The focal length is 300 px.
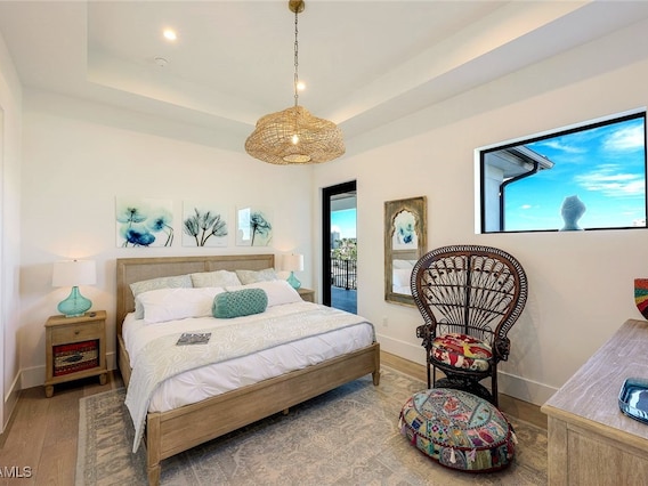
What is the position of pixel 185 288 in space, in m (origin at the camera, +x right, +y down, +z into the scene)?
(-1.59, 0.52, 3.36)

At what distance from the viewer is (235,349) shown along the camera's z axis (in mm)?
2118

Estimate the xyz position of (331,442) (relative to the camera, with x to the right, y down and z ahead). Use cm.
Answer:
(5, 144, 214)

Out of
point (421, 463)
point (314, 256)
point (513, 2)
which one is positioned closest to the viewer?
point (421, 463)

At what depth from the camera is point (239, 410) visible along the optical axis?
205cm

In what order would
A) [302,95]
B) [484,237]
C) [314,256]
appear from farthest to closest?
[314,256] > [302,95] > [484,237]

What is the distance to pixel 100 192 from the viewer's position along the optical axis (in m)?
3.28

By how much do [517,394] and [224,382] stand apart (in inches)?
104

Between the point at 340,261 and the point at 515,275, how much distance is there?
2.79m

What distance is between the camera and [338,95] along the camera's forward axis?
12.5ft

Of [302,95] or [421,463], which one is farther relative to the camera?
[302,95]

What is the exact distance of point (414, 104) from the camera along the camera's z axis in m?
3.38

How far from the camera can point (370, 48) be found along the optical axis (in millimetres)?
2901

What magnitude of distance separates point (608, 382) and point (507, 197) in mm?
2302

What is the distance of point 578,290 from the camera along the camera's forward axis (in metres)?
2.44

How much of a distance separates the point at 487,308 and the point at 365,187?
219 centimetres

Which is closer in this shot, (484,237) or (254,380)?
(254,380)

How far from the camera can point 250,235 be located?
4.37 meters

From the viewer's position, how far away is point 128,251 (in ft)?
11.3

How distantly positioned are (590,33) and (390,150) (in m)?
2.00

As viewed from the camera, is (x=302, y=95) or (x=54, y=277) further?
(x=302, y=95)

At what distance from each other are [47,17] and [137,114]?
1535mm

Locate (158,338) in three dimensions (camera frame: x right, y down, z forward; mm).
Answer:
(-1301, 746, 2282)
